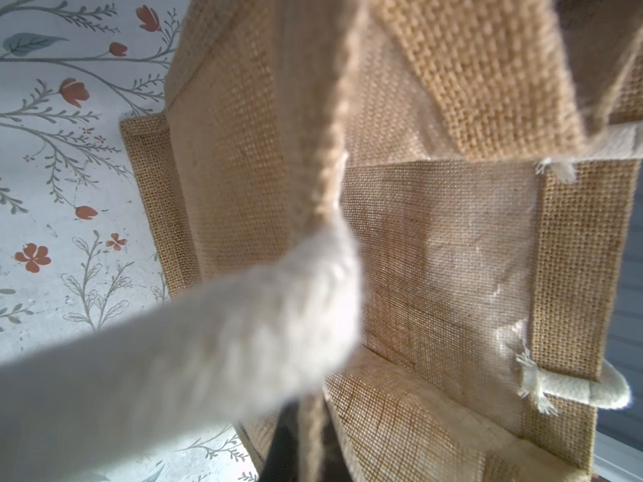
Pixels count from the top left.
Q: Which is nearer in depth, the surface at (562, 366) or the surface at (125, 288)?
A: The surface at (562, 366)
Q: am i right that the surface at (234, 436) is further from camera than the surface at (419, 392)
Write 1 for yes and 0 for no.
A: 1
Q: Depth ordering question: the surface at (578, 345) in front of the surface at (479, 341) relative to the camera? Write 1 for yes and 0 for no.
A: 1
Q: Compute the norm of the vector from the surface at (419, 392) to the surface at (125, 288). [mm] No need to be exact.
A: ~230 mm
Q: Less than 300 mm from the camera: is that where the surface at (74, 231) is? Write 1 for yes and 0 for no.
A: 1
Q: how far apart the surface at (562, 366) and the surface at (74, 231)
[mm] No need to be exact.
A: ~310 mm
